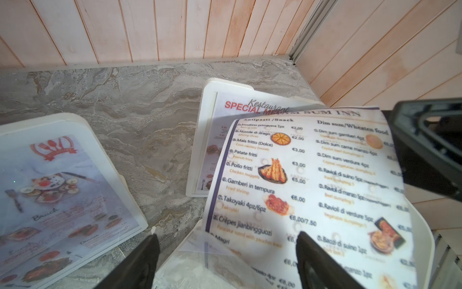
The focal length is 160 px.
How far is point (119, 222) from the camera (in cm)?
21.0
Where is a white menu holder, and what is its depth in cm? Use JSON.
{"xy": [71, 213], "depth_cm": 15.6}
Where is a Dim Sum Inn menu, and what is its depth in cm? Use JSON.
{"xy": [308, 172], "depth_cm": 13.3}
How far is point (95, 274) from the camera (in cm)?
23.0
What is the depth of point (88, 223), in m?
0.180
